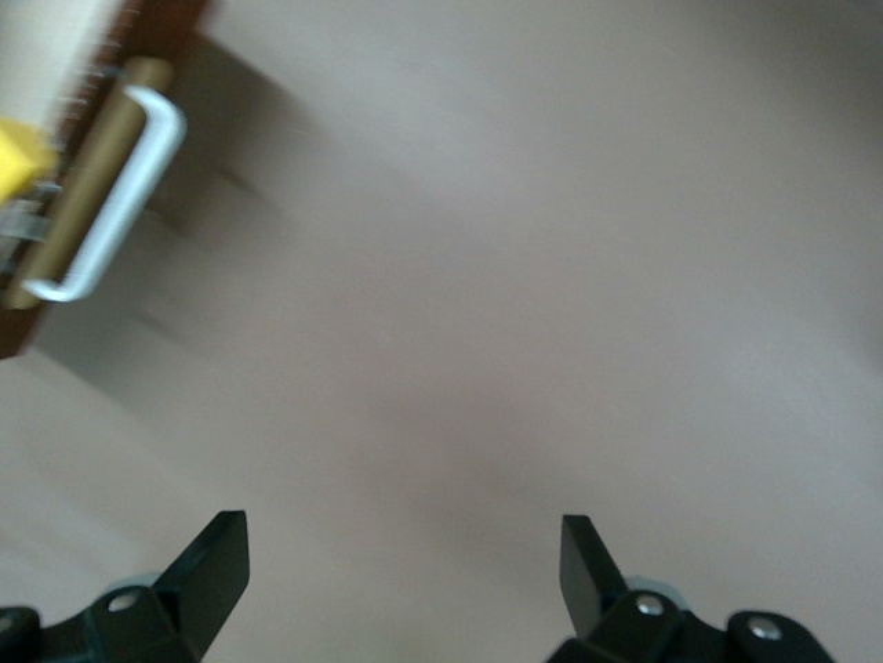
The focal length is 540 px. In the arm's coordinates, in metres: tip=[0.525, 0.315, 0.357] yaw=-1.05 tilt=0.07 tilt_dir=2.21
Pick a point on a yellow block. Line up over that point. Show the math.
Yellow block: at (25, 155)
Going straight down, the gripper lands at: (454, 349)
Error right in the picture ≈ -0.275 m
Error up in the picture ≈ 0.158 m
Picture right, in the arm's axes = (cos(yaw), sin(yaw)) = (cos(-1.05), sin(-1.05)) = (0.498, -0.867)
Picture up, in the arm's axes = (-sin(yaw), cos(yaw)) = (0.867, 0.498)
Move = error right * picture right + error up * picture up = -0.275 * (0.498, -0.867) + 0.158 * (0.867, 0.498) = (0.000, 0.317) m
Target = tip + move = (0.525, 0.315) + (0.000, 0.317) = (0.525, 0.632) m
Length of the move = sqrt(0.000^2 + 0.317^2) = 0.317 m
Lined up to begin with (within 0.02 m)? 0.317 >= 0.02, so no
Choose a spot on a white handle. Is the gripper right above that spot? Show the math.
White handle: at (160, 138)
Going straight down, the gripper lands at: (454, 349)
Error right in the picture ≈ -0.188 m
Error up in the picture ≈ 0.168 m
Picture right, in the arm's axes = (cos(yaw), sin(yaw)) = (cos(-1.05), sin(-1.05)) = (0.498, -0.867)
Picture up, in the arm's axes = (-sin(yaw), cos(yaw)) = (0.867, 0.498)
Move = error right * picture right + error up * picture up = -0.188 * (0.498, -0.867) + 0.168 * (0.867, 0.498) = (0.052, 0.247) m
Target = tip + move = (0.525, 0.315) + (0.052, 0.247) = (0.577, 0.562) m
Length of the move = sqrt(0.052^2 + 0.247^2) = 0.252 m
Lined up (within 0.02 m)? 0.252 >= 0.02, so no
